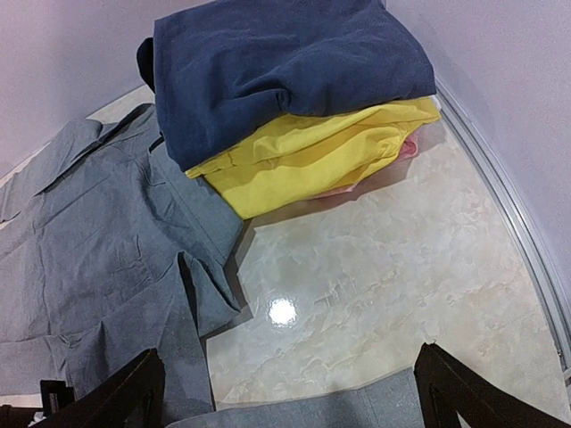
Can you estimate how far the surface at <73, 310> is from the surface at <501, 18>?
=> 60.7cm
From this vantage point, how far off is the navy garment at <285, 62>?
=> 25.9cm
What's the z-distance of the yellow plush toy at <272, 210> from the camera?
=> Not in this picture
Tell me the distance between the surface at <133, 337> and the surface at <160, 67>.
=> 28.7cm
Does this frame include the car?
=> No
